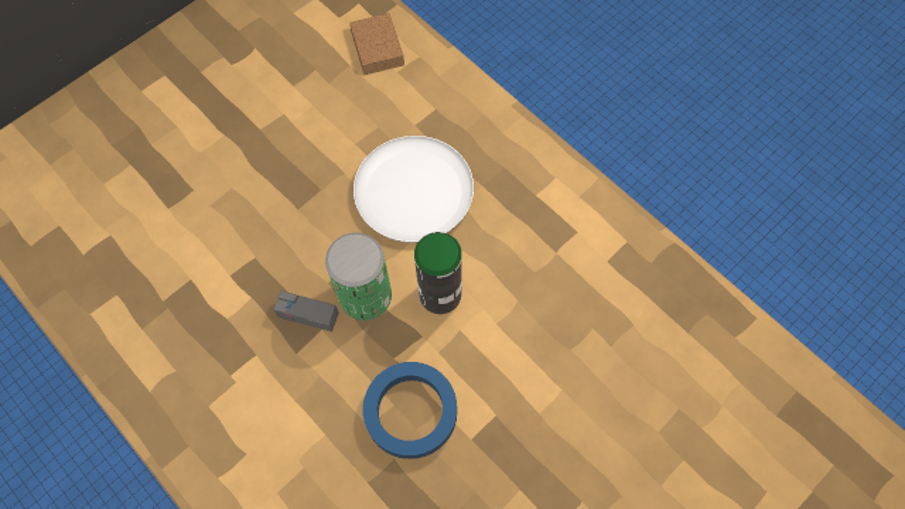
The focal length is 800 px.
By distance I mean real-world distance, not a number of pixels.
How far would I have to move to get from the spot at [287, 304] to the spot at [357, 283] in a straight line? 133 mm
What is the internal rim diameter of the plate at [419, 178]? 156 mm
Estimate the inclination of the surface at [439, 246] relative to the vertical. 90°
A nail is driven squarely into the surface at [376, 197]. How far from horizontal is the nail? 90°
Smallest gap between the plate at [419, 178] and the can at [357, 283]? 46 mm
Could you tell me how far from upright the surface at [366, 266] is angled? 89°
